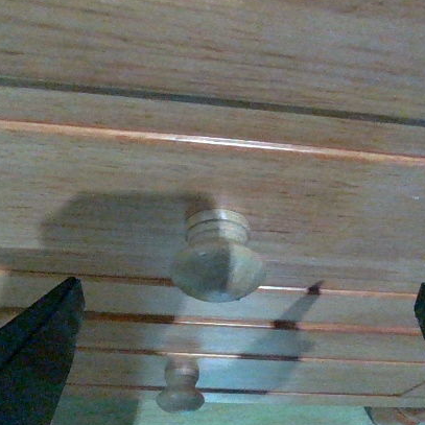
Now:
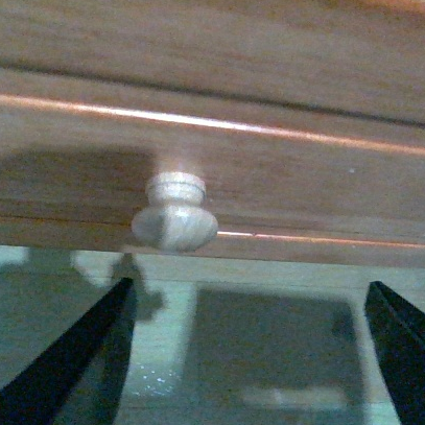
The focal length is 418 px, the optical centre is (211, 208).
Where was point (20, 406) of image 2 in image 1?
on the gripper
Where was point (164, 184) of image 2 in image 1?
moved
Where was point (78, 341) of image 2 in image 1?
on the gripper
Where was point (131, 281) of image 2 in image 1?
on the gripper
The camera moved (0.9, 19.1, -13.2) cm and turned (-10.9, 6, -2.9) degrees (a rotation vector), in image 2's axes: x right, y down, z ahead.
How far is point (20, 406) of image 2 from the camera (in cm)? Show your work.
Match in image 1: it moves with the camera, so can't triangulate
Depth by eye ~ 6.2 cm
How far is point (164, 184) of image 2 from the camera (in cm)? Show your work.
Match in image 1: it moved, so can't triangulate
Depth by eye ~ 10.4 cm
